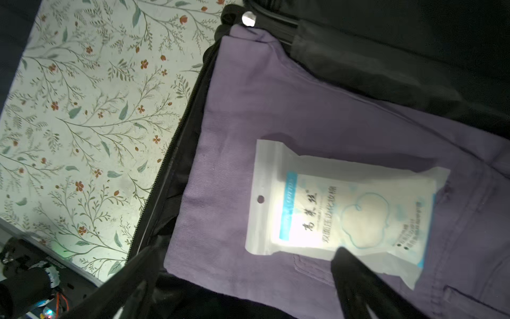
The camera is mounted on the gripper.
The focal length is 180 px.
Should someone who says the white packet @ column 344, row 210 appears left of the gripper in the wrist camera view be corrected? yes
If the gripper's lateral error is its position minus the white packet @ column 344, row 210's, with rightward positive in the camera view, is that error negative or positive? negative
